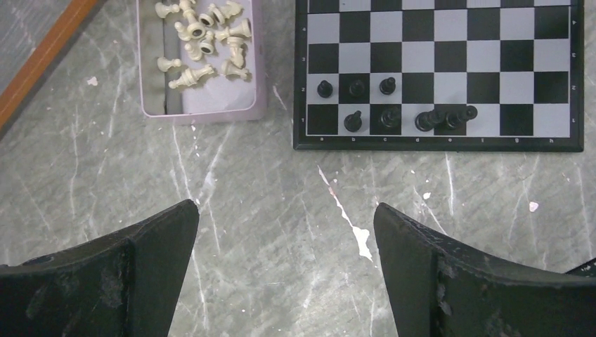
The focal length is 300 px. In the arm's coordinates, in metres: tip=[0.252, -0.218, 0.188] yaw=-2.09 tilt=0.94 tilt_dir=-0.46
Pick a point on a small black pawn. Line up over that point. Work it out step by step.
Small black pawn: at (429, 119)
Where the gripper would land: (305, 195)
Gap right in the picture ≈ 0.114 m
Gap up in the picture ≈ 0.071 m
Picture right, in the arm's axes = (cos(yaw), sin(yaw)) = (cos(-2.09), sin(-2.09)) = (-0.496, -0.868)
Picture up, in the arm's axes = (-sin(yaw), cos(yaw)) = (0.868, -0.496)
Move = gap right × picture right + gap up × picture up = 0.114 × (-0.496, -0.868) + 0.071 × (0.868, -0.496) = (0.005, -0.134) m
New position = tip + move = (0.252, -0.218) + (0.005, -0.134) = (0.257, -0.352) m
Length of the move = √(0.005² + (-0.134)²) = 0.134 m
Already lined up (within 0.02 m)? 0.134 ≥ 0.02, so no
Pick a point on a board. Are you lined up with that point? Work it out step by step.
Board: at (481, 55)
Where the gripper would land: (305, 195)
Gap right in the picture ≈ 0.175 m
Gap up in the picture ≈ 0.140 m
Picture right, in the arm's axes = (cos(yaw), sin(yaw)) = (cos(-2.09), sin(-2.09)) = (-0.496, -0.868)
Picture up, in the arm's axes = (-sin(yaw), cos(yaw)) = (0.868, -0.496)
Move = gap right × picture right + gap up × picture up = 0.175 × (-0.496, -0.868) + 0.140 × (0.868, -0.496) = (0.035, -0.221) m
New position = tip + move = (0.252, -0.218) + (0.035, -0.221) = (0.287, -0.439) m
Length of the move = √(0.035² + (-0.221)²) = 0.224 m
Lined up (within 0.02 m)? 0.224 ≥ 0.02, so no
